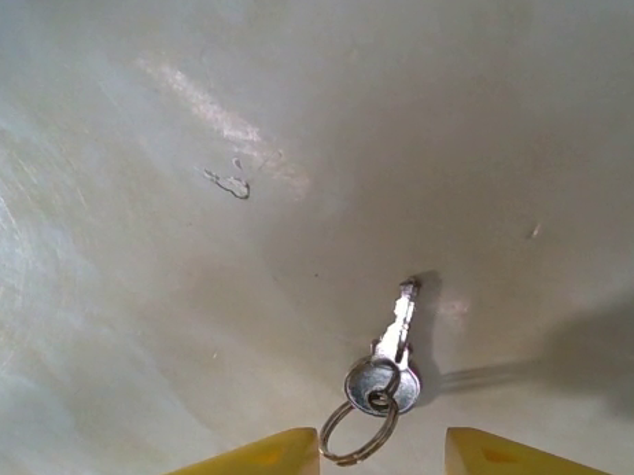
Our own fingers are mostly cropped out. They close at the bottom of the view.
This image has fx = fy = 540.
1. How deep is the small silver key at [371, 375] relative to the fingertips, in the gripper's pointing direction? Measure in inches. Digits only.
0.4
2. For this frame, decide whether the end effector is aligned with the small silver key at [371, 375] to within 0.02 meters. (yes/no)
Yes
